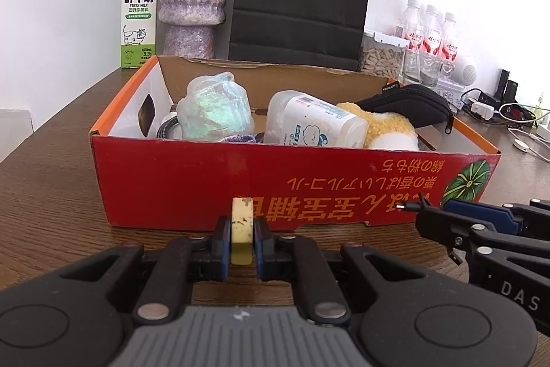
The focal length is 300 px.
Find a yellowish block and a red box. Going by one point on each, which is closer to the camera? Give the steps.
Yellowish block: pixel (242, 226), depth ≈ 13.0 cm
Red box: pixel (286, 190), depth ≈ 18.4 cm
Depths: 13.0 < 18.4
Answer: yellowish block
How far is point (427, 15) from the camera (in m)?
0.57
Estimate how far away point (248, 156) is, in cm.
16.8
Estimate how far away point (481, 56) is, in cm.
63.1
